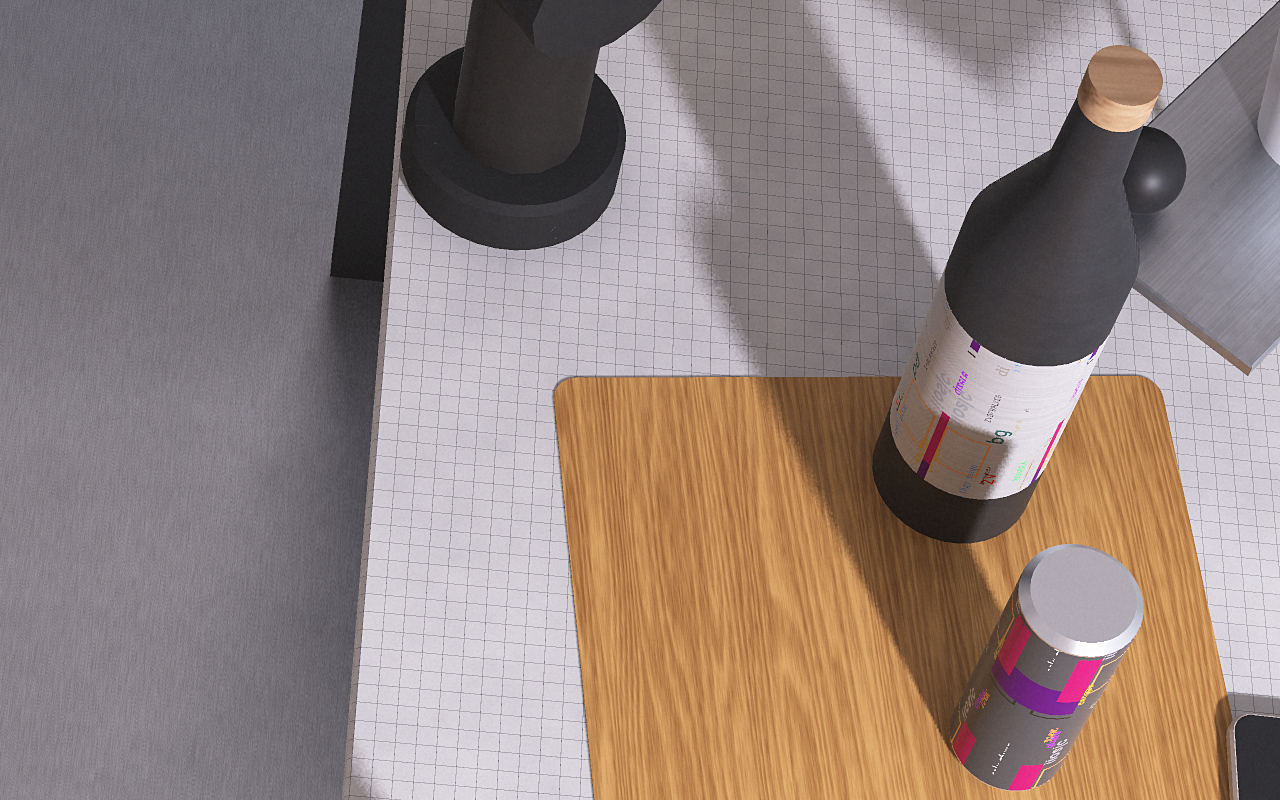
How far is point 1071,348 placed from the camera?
1394 millimetres

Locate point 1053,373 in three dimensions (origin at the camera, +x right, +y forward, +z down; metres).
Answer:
(0.176, 1.408, -0.011)

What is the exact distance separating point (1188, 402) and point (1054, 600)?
0.859 ft

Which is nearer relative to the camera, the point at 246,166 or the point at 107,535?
the point at 107,535

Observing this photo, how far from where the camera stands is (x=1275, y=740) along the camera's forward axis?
58.49 inches

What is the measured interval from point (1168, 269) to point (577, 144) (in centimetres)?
28.8

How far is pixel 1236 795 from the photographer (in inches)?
57.80

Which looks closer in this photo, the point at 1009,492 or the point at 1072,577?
the point at 1072,577

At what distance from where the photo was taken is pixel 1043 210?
4.425 feet

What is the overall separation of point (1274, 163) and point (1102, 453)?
158 millimetres

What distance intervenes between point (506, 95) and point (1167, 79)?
38.0cm

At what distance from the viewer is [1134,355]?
63.01 inches

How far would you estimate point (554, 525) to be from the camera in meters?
1.501

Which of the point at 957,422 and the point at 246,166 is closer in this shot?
the point at 957,422

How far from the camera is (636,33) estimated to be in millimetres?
1662

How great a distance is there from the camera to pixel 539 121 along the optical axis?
1.528m

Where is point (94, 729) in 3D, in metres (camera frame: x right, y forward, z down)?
(-0.401, 2.434, 0.242)
